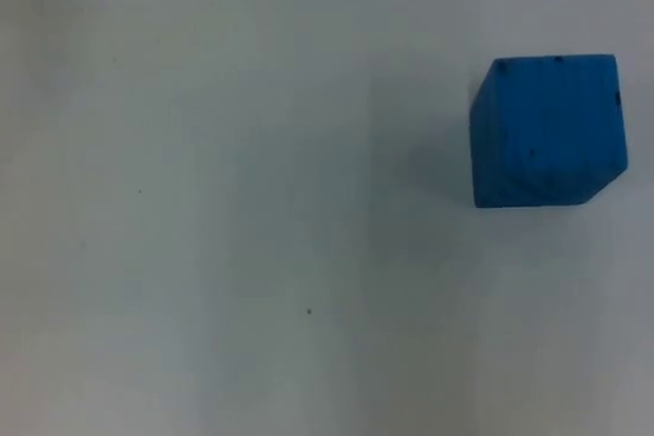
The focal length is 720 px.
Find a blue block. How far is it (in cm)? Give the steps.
Pixel: (548, 129)
Edge pixels: (469, 134), (624, 127)
Size in pixels = sqrt((624 - 469)**2 + (134 - 127)**2) = 155 px
True size ~ 6.7 cm
Depth = focal length * true size / size in pixels = 720 * 6.7 / 155 = 31.1 cm
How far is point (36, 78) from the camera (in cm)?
36.4
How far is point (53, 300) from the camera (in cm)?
34.1
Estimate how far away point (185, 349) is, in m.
0.332
